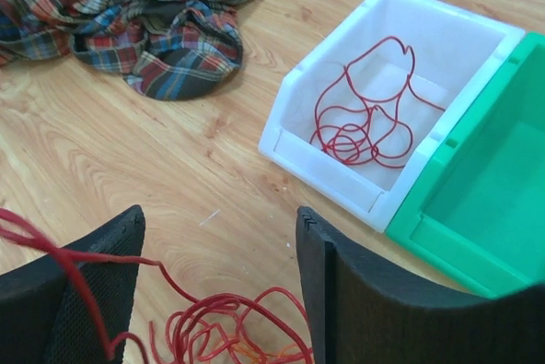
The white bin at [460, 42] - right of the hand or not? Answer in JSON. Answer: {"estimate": true}
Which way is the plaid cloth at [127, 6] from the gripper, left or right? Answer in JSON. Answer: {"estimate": "left"}
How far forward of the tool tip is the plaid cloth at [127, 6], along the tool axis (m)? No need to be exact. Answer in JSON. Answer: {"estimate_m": 0.31}
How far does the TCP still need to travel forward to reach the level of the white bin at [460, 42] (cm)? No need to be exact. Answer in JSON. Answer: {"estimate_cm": 21}
